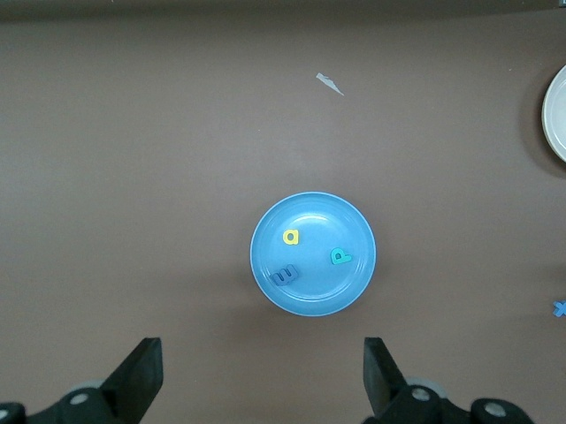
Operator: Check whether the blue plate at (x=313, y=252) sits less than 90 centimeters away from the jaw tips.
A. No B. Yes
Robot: B. Yes
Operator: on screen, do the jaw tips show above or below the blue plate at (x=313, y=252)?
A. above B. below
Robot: B. below
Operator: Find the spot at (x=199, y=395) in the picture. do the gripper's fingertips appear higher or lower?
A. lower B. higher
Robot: B. higher
